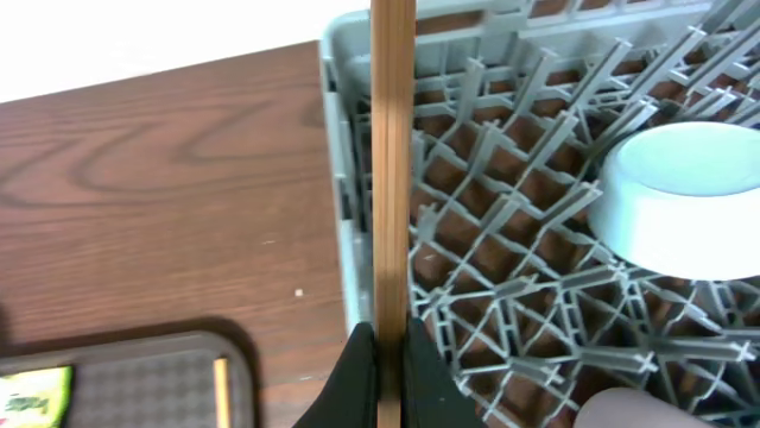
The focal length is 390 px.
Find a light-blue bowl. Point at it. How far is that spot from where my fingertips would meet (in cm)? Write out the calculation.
Where the fingertips would meet: pixel (375, 354), depth ≈ 9.5 cm
Light-blue bowl: pixel (682, 195), depth ≈ 22.0 cm
Forward = object depth - fingertip depth = 22.0 - 9.5 = 12.5 cm
Right of the fingertips ≈ 17.7 cm
Down from the fingertips ≈ -4.5 cm
Straight-line distance = √(forward² + right² + down²) = √(12.5² + 17.7² + (-4.5)²) = 22.1 cm
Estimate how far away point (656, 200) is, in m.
0.227
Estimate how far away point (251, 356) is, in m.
0.322
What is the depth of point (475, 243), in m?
0.314
